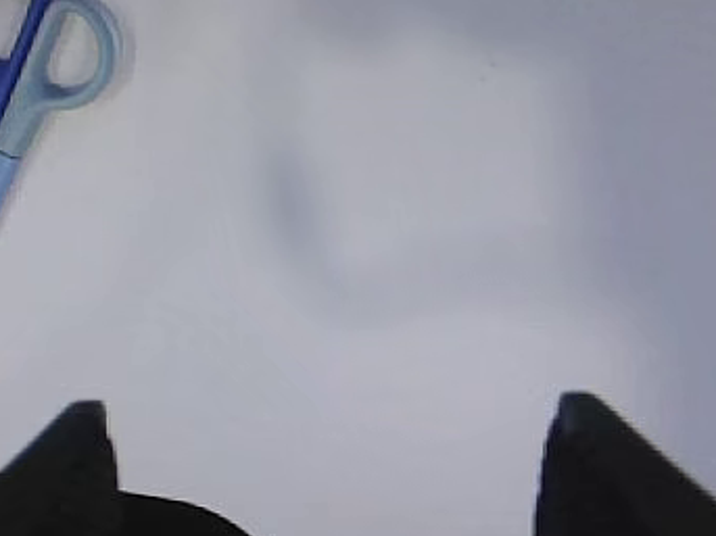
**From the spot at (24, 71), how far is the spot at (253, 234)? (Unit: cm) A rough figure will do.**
Roughly 9 centimetres.

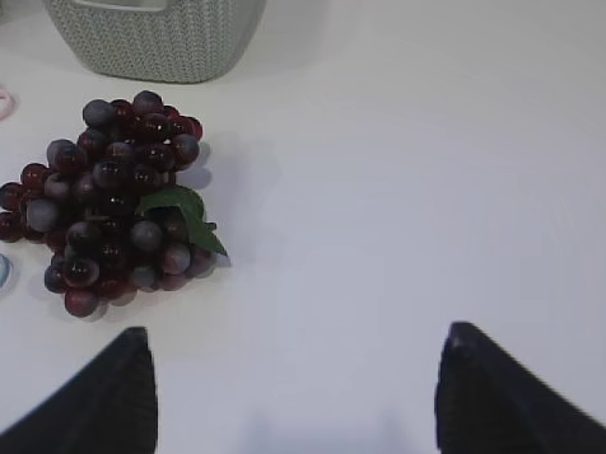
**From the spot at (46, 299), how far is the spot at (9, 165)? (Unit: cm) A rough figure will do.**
Roughly 12 centimetres.

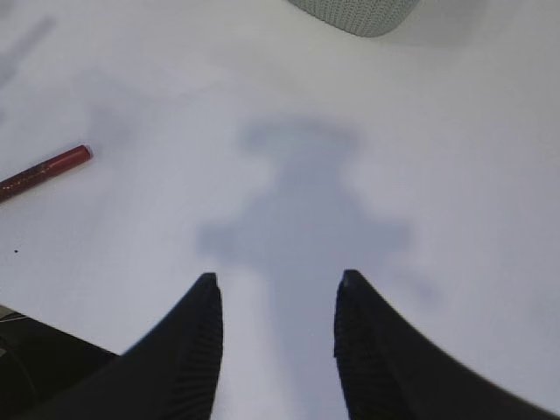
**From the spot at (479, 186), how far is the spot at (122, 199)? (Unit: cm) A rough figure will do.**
Roughly 30 centimetres.

